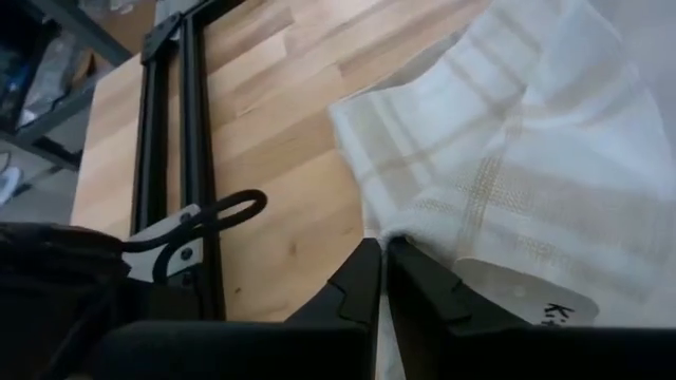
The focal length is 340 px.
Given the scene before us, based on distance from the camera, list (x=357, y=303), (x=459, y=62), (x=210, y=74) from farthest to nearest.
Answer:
(x=210, y=74)
(x=459, y=62)
(x=357, y=303)

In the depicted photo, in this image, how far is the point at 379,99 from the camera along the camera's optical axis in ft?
0.791

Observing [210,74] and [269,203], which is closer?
[269,203]

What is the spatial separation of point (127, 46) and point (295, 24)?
50.25 inches

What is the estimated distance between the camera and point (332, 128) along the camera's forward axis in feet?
0.890

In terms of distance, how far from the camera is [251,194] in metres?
0.265

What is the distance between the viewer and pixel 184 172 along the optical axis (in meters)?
0.293

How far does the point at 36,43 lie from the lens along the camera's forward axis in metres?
1.491

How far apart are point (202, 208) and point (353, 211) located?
0.387ft

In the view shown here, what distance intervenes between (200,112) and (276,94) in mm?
79

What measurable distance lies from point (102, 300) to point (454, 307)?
173 mm

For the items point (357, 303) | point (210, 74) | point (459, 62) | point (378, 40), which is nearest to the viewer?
point (357, 303)

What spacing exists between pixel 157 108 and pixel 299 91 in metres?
0.170

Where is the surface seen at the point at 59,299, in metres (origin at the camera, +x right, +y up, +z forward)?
(-0.112, -0.042, 0.135)

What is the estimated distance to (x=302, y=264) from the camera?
0.231 m

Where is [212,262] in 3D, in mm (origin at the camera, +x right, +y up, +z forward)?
(-94, -50, 250)

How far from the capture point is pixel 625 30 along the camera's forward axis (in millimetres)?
204

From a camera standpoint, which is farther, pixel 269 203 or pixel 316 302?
pixel 269 203

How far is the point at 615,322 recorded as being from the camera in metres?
0.136

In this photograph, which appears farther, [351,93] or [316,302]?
[351,93]

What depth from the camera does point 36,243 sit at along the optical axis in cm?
14.2

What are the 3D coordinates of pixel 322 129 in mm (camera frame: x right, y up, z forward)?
(-15, 51, 275)

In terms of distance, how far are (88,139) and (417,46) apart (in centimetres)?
41.0
